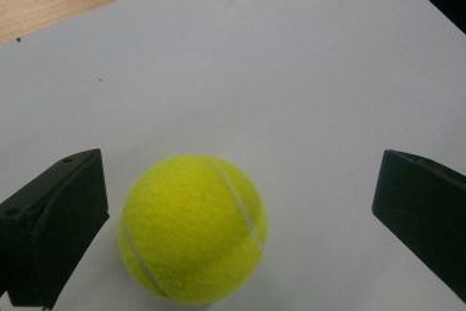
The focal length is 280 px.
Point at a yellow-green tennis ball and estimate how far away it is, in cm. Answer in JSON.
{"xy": [193, 222], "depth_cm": 10.3}
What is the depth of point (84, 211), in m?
0.08
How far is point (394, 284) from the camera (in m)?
0.19
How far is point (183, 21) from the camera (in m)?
0.22
